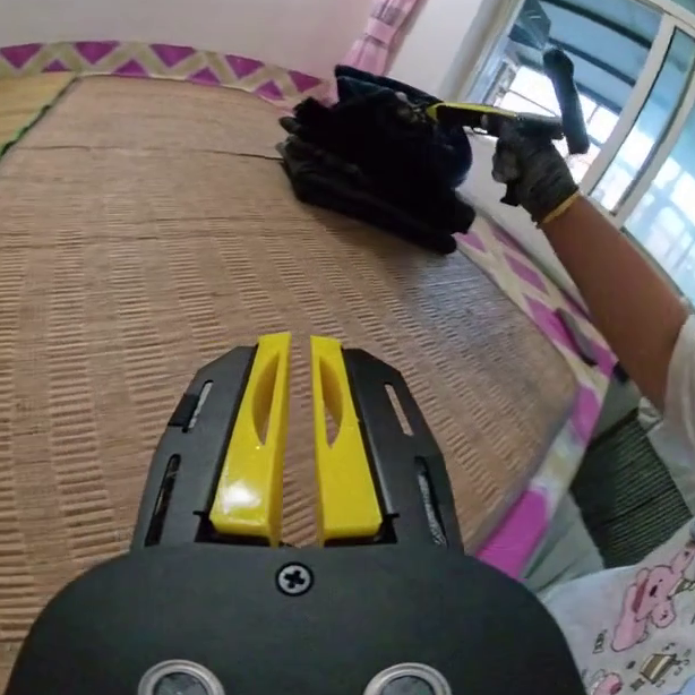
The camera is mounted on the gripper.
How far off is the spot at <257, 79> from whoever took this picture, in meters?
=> Approximately 1.484 meters.
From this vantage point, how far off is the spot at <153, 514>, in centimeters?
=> It's about 5.8 centimeters away.
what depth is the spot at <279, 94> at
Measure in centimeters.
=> Somewhere near 162.5 centimeters.
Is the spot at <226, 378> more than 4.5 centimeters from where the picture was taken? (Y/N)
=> Y
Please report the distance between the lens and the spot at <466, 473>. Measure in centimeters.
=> I'd estimate 32.9 centimeters.
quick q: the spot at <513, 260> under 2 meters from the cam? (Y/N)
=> Y
